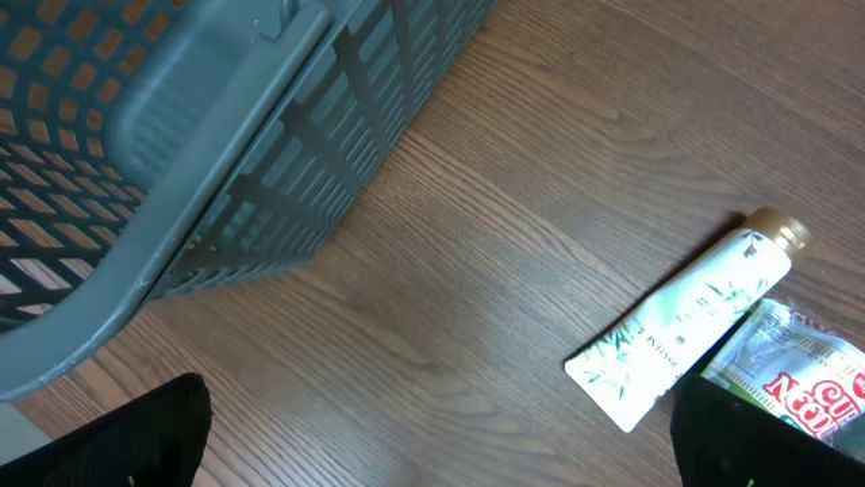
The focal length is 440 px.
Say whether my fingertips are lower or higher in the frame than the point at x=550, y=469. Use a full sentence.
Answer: The fingertips are higher in the frame.
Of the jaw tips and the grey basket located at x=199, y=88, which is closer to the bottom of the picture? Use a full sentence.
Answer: The jaw tips are closer to the bottom edge than the grey basket located at x=199, y=88.
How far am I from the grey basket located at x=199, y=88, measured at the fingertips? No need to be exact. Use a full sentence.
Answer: Distance from the claw tips to the grey basket is estimated at 16 inches.
